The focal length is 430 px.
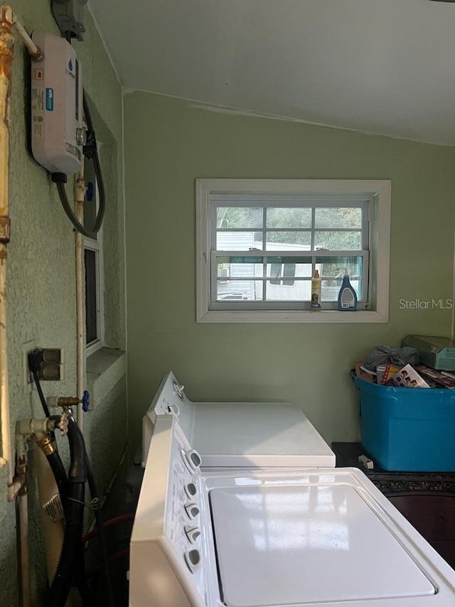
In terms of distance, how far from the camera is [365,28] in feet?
4.49

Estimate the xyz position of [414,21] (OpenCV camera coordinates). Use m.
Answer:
(0.57, -0.86, 1.31)

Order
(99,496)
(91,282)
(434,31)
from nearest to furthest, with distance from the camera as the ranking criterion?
(434,31) < (99,496) < (91,282)

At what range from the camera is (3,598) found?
35.2 inches

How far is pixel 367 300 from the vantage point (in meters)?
2.35

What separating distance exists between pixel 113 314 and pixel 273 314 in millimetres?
802

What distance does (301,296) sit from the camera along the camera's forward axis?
236cm

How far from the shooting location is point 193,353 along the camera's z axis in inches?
87.0

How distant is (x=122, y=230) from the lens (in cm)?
213

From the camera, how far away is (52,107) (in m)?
1.00

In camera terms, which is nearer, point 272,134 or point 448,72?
point 448,72

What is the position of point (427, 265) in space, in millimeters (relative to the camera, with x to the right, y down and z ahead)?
(1038, -199, 2221)

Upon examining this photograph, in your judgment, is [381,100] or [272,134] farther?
[272,134]

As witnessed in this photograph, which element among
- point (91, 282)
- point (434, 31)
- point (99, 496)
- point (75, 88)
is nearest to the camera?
point (75, 88)

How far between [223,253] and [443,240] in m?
1.15

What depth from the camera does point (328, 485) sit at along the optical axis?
134cm

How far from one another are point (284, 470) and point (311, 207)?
1435mm

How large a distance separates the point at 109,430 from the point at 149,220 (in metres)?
1.03

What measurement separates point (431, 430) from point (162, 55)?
196 centimetres

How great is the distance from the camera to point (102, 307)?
204 centimetres

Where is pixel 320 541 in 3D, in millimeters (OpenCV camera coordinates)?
(229, 587, 1059)

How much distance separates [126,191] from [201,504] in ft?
5.09

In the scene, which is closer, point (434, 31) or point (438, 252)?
point (434, 31)
